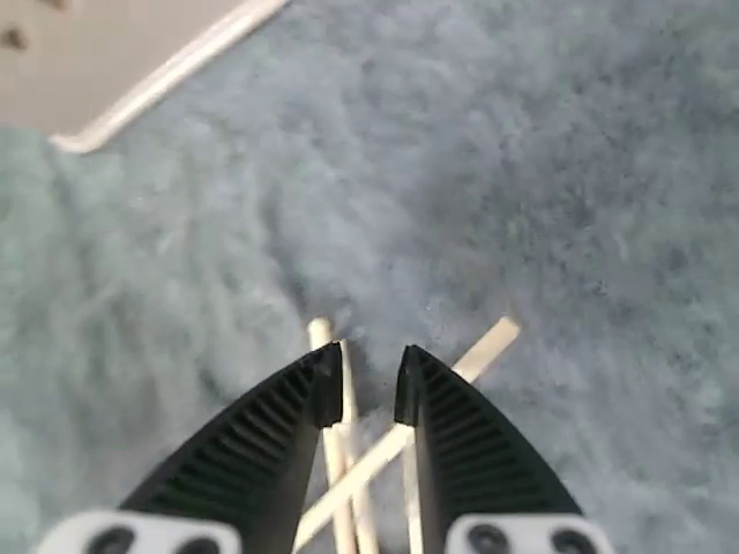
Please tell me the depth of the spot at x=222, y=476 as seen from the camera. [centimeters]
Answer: 8.7
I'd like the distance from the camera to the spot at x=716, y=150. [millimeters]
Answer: 126
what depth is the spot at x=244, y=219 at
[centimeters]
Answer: 16.7
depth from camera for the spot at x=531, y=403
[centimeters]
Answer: 14.2
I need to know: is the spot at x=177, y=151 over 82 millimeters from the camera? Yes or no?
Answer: yes
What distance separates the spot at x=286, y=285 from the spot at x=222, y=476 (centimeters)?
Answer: 8.3
